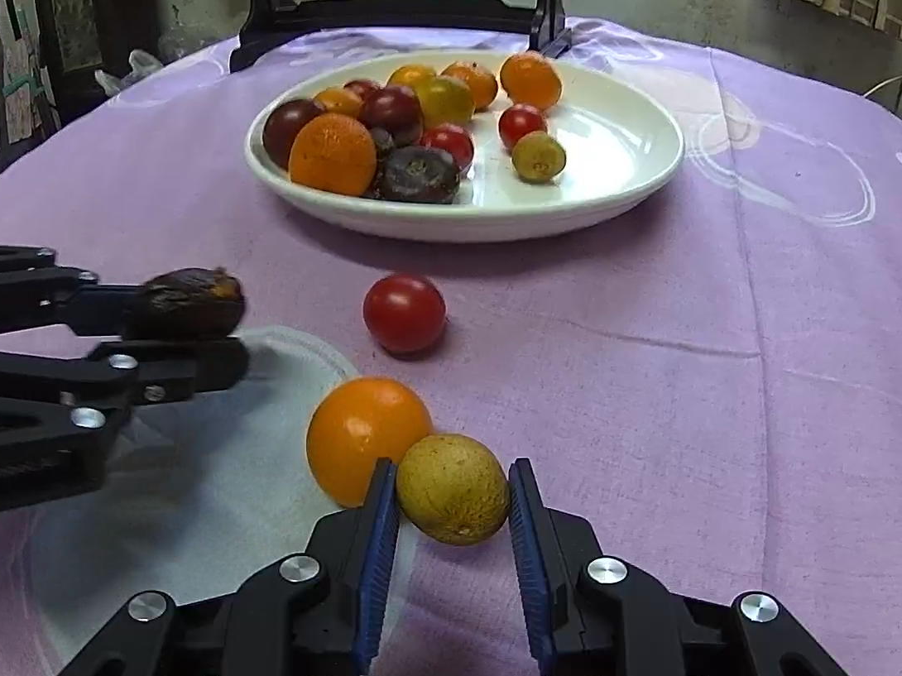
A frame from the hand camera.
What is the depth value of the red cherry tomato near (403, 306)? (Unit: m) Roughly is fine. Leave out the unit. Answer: 0.18
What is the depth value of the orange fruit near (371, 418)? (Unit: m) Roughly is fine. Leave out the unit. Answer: 0.14
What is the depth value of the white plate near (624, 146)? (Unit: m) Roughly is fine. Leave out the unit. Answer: 0.29
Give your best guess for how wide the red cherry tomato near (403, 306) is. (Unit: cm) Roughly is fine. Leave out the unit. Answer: 3
